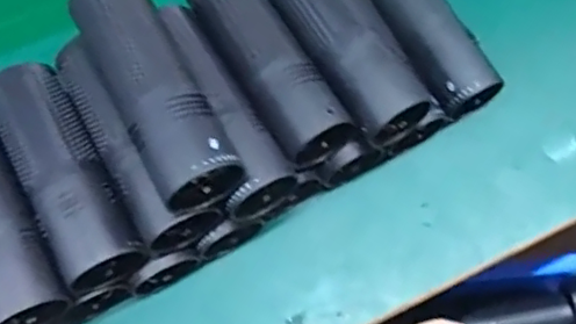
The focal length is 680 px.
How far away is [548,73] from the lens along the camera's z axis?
596 mm

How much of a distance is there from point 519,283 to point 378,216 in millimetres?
330

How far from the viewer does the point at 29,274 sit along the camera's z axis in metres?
0.46

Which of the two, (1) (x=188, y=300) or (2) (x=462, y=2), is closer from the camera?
(1) (x=188, y=300)

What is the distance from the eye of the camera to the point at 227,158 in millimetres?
420

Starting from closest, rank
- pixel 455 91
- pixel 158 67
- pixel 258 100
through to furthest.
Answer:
pixel 158 67, pixel 258 100, pixel 455 91

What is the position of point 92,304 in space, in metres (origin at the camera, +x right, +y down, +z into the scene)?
(-0.142, 0.104, 0.508)

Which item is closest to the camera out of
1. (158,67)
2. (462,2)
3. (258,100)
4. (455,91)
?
(158,67)

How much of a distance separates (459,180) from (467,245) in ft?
0.18

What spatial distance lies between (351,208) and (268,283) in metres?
0.09

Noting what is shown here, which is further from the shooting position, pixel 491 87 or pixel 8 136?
pixel 491 87

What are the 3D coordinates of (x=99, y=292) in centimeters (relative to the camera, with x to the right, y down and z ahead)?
(-13.4, 9.3, 49.7)

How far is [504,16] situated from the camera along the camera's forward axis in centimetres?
61.8

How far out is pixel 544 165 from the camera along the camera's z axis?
0.56 m

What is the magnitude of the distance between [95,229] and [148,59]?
117 millimetres

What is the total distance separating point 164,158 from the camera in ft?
1.35

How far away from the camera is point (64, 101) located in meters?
0.49

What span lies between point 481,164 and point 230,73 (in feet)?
0.73

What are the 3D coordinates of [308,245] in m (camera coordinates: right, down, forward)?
(0.017, 0.067, 0.549)

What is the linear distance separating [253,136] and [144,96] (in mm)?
86

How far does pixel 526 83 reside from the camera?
59.3 centimetres

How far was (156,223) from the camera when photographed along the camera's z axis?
45.5 centimetres

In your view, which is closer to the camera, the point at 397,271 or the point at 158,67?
the point at 158,67
